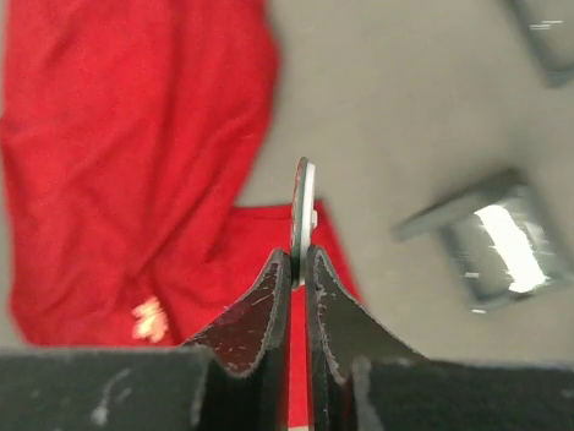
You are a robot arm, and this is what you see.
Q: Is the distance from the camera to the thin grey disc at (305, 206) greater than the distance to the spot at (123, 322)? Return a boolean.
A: false
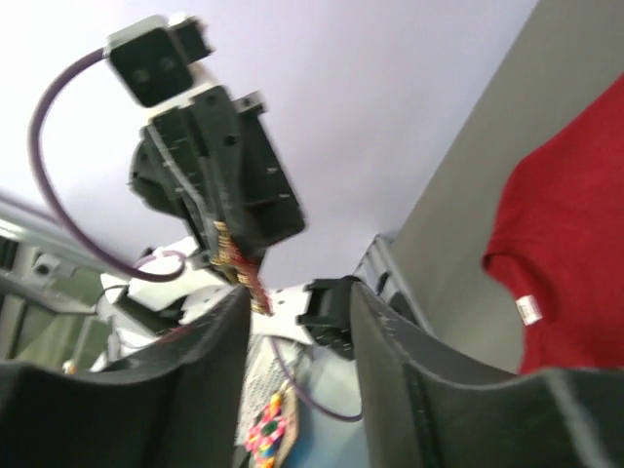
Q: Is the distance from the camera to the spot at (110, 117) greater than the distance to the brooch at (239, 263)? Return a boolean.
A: true
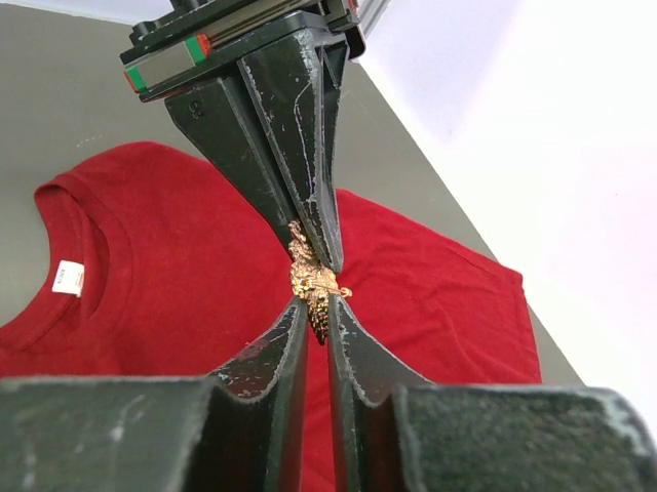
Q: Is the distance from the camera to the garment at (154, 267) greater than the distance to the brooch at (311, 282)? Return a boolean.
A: true
